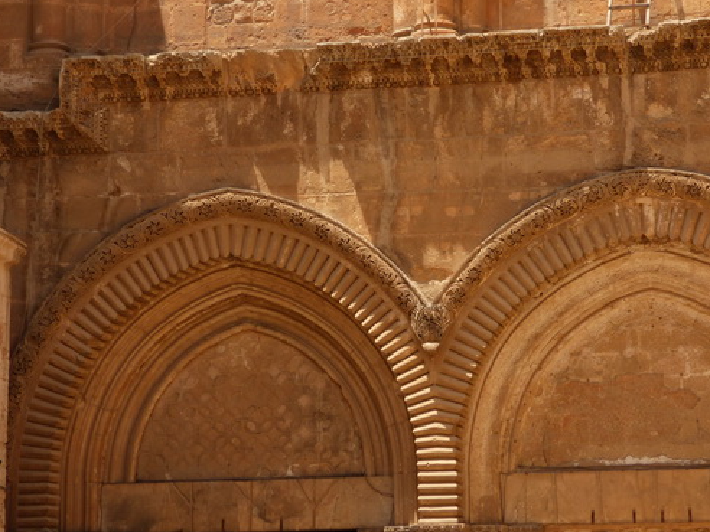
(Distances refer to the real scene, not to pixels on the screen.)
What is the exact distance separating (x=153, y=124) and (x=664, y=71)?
13.5 ft

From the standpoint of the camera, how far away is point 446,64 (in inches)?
678

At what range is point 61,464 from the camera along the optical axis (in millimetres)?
17579

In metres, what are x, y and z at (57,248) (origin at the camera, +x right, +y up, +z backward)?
(-2.40, 0.14, -17.71)

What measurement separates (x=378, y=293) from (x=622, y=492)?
2447 mm

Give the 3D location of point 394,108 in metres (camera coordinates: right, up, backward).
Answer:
(0.32, 1.25, -17.41)

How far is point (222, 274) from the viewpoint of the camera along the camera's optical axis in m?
17.7

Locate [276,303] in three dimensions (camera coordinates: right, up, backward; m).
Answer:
(-0.63, -0.30, -17.70)

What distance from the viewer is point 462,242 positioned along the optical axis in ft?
56.1

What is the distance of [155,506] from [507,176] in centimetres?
390

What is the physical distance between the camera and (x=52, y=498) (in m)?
17.5

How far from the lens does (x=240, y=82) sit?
57.7ft

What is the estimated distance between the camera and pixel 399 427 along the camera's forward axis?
56.6ft

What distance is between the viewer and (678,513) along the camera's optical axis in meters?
16.8

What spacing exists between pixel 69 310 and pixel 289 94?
97.0 inches

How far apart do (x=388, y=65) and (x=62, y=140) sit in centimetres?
272

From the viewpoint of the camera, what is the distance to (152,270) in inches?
689

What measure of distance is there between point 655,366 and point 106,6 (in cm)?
543
